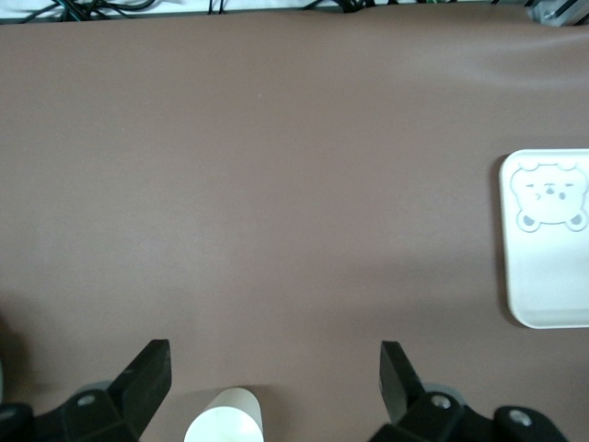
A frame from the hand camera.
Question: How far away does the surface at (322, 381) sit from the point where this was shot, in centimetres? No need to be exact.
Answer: The camera is 43 centimetres from the surface at (322, 381).

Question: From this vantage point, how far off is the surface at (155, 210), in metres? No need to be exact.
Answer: It's 0.44 metres away.

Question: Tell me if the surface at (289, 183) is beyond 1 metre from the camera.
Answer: no

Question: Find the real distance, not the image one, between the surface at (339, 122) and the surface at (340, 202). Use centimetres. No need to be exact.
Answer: Straight line: 10 centimetres.

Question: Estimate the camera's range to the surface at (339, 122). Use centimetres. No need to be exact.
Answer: Depth: 45 centimetres.

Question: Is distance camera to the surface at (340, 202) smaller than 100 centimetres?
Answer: yes

